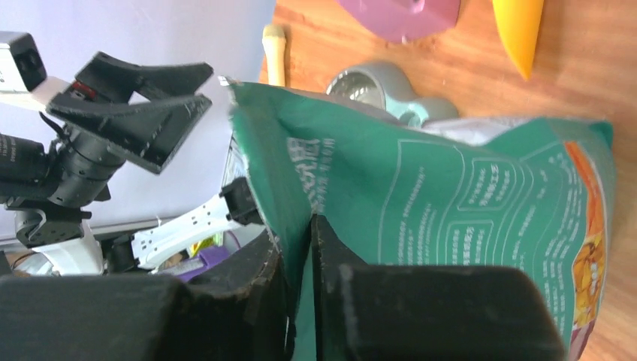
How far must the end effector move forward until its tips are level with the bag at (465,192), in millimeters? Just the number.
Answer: 14
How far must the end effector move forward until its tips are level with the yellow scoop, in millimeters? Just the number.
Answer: 225
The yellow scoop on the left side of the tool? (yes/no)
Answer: No
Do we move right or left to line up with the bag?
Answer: right
